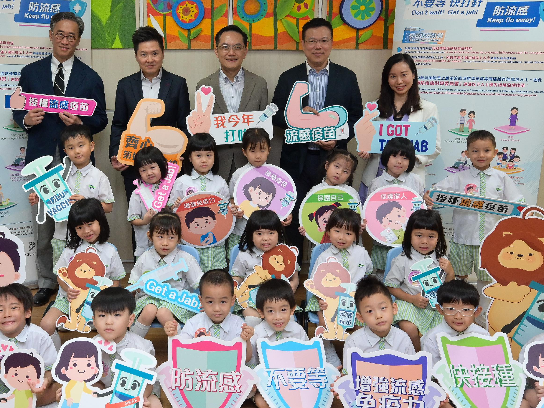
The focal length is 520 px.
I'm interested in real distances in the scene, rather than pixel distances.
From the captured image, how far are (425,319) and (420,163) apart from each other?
118cm

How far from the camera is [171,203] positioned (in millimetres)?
3279

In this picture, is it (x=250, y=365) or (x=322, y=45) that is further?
(x=322, y=45)

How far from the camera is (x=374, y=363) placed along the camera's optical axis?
237 centimetres

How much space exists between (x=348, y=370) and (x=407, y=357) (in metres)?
0.27

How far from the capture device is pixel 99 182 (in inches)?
129

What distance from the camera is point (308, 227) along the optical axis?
3154 mm

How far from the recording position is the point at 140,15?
4017 millimetres

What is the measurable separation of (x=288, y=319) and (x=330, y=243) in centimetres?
66

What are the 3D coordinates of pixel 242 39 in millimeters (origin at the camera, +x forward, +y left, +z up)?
(3542, 211, 1133)

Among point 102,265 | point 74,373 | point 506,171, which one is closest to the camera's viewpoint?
point 74,373

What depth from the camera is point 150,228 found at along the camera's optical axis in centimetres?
292

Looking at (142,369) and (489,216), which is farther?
(489,216)

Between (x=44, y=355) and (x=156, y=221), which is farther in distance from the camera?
(x=156, y=221)

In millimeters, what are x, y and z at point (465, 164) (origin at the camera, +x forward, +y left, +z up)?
(3959, -1432, 298)

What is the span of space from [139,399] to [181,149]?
1652 mm

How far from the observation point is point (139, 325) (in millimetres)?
2800

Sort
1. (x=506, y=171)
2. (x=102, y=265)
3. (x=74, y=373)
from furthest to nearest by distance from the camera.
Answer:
(x=506, y=171), (x=102, y=265), (x=74, y=373)

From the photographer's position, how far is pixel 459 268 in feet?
11.6

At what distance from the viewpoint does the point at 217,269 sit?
9.39 feet

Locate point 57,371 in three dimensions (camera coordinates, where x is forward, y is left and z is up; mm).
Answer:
(2232, 948, -738)

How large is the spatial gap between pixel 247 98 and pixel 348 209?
1174 millimetres

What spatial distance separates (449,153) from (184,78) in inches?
83.1
